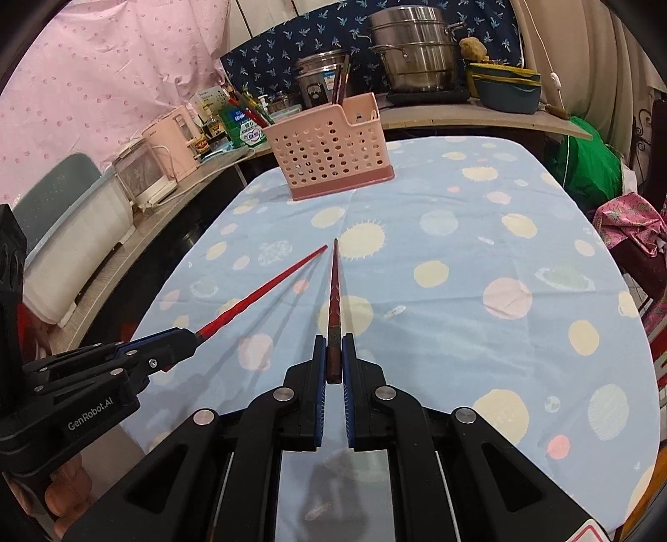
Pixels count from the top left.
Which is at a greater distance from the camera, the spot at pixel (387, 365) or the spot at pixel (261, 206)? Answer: The spot at pixel (261, 206).
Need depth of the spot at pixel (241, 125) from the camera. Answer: ~70.0 centimetres.
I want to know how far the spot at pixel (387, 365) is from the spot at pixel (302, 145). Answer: ~34.4 centimetres.
